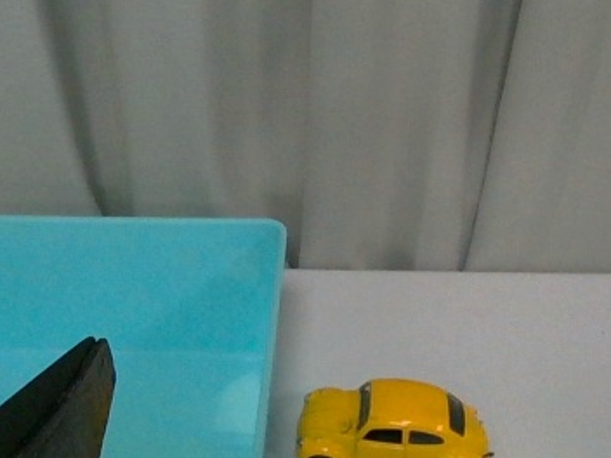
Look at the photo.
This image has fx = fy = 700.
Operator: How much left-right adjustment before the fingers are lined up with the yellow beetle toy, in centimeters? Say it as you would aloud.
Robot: Three centimetres right.
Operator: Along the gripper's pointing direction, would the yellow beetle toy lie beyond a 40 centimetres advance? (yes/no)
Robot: No.
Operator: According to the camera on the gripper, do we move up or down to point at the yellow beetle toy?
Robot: Down.
